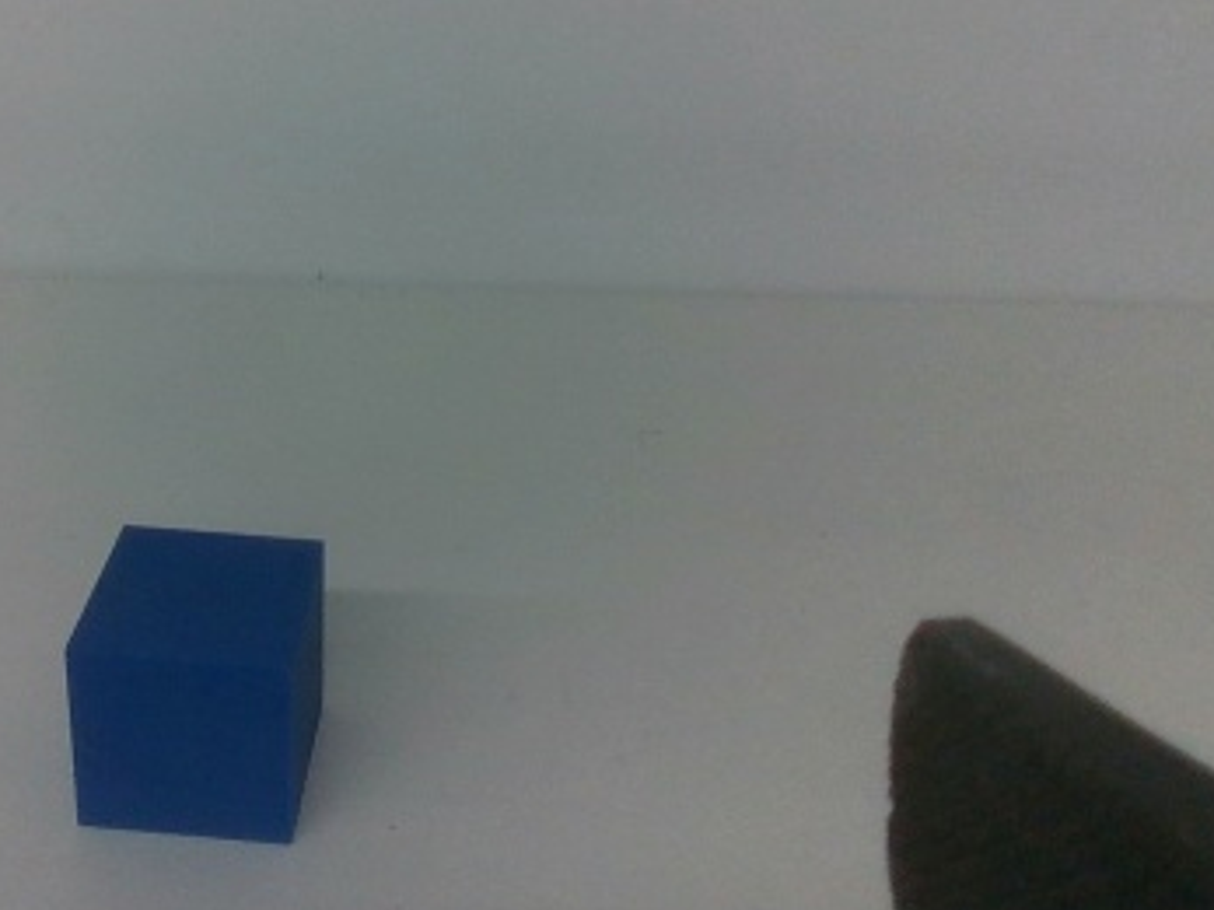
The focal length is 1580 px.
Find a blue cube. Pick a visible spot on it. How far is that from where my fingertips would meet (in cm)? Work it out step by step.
Where the fingertips would meet: pixel (423, 735), depth ≈ 11.9 cm
Blue cube: pixel (197, 642), depth ≈ 34.6 cm
Forward = object depth - fingertip depth = 34.6 - 11.9 = 22.7 cm
Right of the fingertips ≈ -4.2 cm
Down from the fingertips ≈ 3.4 cm
Total distance = sqrt(forward^2 + right^2 + down^2) = sqrt(22.7^2 + (-4.2)^2 + 3.4^2) = 23.3 cm
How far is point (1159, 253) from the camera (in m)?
0.627
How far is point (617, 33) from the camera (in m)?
0.598
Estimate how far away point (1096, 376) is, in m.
0.579
